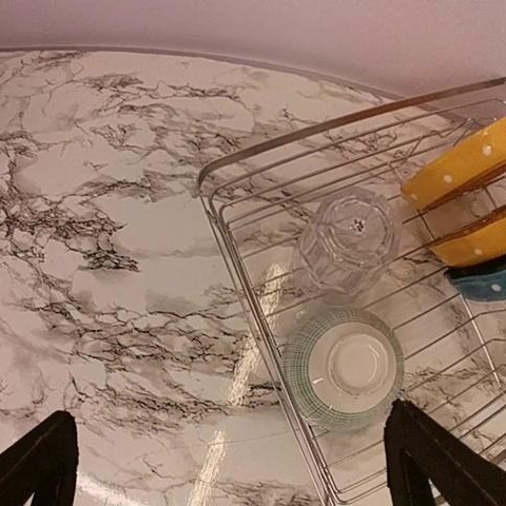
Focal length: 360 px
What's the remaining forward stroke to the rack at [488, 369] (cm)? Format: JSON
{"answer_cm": 15.4}

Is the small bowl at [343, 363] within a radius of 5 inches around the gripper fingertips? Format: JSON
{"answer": false}

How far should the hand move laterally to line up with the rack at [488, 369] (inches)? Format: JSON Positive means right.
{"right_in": 11.0}

